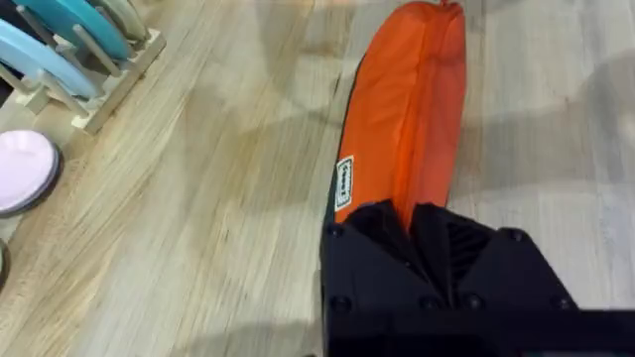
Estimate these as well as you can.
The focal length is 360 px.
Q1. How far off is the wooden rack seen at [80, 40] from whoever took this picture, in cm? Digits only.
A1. 31.1

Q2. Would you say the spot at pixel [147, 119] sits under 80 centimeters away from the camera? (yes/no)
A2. yes

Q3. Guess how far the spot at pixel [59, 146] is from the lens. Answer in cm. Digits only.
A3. 32.9

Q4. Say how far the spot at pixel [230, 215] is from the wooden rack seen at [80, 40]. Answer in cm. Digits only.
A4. 20.1

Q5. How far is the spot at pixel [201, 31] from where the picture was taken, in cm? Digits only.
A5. 38.6

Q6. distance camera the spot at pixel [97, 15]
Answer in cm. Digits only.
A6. 28.5

